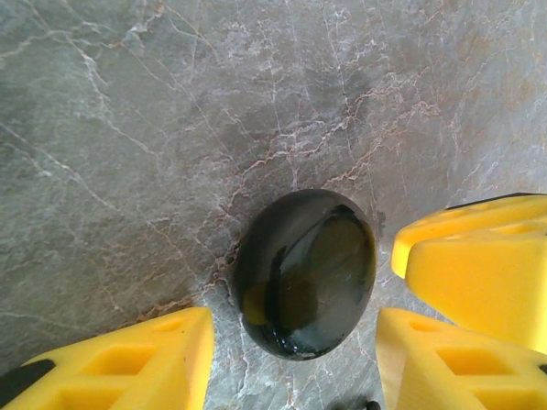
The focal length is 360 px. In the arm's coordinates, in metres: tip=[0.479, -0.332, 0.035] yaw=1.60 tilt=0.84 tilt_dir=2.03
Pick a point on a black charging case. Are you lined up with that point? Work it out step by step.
Black charging case: at (307, 272)
Spot straight below the gripper: (293, 324)
Gap right in the image ~ 0.003 m
Gap up in the image ~ 0.013 m
Image right, in the arm's axes = (cos(yaw), sin(yaw)) = (cos(1.60), sin(1.60)) = (-0.029, 1.000)
Image up, in the arm's axes = (-sin(yaw), cos(yaw)) = (-1.000, -0.029)
Move = gap right * image right + gap up * image up = 0.003 * (-0.029, 1.000) + 0.013 * (-1.000, -0.029) = (-0.013, 0.003) m
New position = tip + move = (0.479, -0.332) + (-0.013, 0.003) = (0.466, -0.329) m
Distance to move = sqrt((-0.013)**2 + 0.003**2) = 0.013 m
Lined up (within 0.02 m)? 0.013 < 0.02, so yes
